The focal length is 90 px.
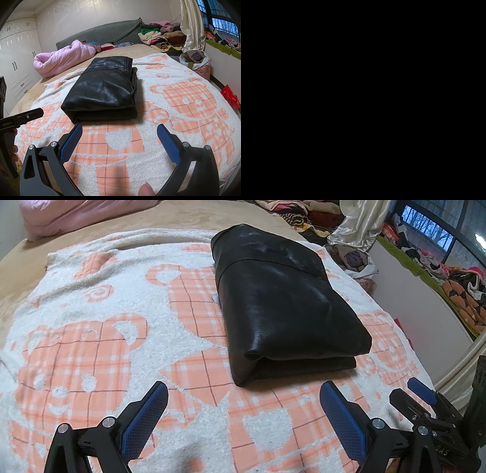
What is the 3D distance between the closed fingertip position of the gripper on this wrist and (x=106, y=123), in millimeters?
116

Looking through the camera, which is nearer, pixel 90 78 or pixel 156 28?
pixel 90 78

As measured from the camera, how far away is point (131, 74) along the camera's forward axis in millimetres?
284

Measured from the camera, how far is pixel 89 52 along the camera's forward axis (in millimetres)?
1173

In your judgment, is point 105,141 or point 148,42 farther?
point 148,42

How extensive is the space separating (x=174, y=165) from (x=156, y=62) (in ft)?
1.865

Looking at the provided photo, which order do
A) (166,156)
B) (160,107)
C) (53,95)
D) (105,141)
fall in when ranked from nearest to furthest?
(166,156) < (105,141) < (160,107) < (53,95)

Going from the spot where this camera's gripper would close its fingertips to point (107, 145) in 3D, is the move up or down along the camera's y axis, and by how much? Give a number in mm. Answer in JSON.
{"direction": "down", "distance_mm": 66}

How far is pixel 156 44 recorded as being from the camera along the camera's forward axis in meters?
1.287

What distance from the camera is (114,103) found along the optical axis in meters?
0.199

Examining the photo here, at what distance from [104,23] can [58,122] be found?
91.73 inches

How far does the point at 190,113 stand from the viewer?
199 mm

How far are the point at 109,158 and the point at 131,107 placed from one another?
12.5cm

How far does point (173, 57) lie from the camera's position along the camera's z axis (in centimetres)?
128.4

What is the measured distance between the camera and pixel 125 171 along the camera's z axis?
5.40 inches

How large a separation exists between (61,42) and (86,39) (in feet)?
2.471

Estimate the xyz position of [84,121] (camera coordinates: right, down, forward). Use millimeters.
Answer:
(-105, 66, 255)

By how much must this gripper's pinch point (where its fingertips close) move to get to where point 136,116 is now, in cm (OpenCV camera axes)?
(3.8, 0.5, 8.9)

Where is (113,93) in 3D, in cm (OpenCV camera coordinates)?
(-1.5, -1.5, 21.0)

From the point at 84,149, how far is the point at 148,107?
7.92 inches

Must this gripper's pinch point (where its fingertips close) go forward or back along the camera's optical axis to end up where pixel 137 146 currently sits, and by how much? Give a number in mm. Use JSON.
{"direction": "forward", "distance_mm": 46}

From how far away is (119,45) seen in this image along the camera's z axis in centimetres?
167.6

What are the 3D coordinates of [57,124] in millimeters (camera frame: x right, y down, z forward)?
(-214, 87, 256)

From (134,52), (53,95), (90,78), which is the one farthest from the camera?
(134,52)

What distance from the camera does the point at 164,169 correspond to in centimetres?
12.1

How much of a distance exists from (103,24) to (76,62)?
4.589ft

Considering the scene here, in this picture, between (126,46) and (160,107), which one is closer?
(160,107)
